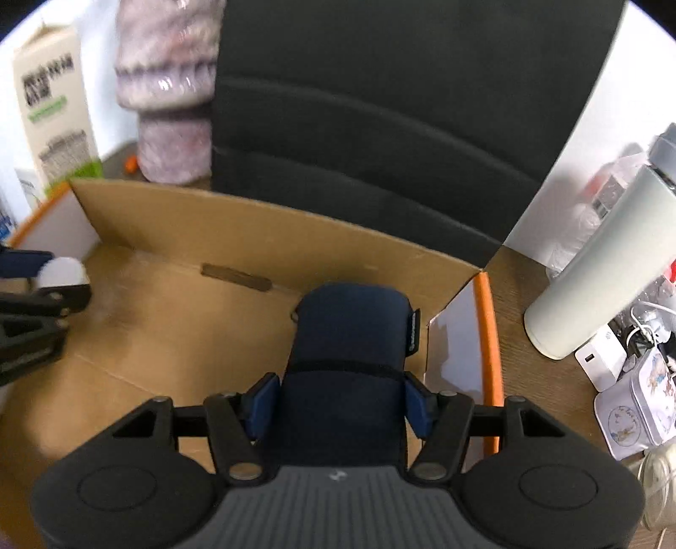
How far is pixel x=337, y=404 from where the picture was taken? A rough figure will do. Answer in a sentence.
Relative to the camera, pixel x=337, y=404 sits at a depth of 120 mm.
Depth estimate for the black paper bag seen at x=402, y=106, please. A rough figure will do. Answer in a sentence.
The distance from the camera to the black paper bag seen at x=402, y=106 is 173 mm.
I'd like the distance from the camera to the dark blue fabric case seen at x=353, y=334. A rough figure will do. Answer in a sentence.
The image puts the dark blue fabric case seen at x=353, y=334 at a depth of 141 mm.
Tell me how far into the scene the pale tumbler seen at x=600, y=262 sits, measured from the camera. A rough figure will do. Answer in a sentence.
Seen from the camera, the pale tumbler seen at x=600, y=262 lies at a depth of 172 mm.
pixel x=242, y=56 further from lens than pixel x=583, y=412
no
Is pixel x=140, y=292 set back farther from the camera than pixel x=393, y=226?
no
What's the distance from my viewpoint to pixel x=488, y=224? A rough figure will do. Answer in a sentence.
The depth of pixel x=488, y=224 is 212 mm.
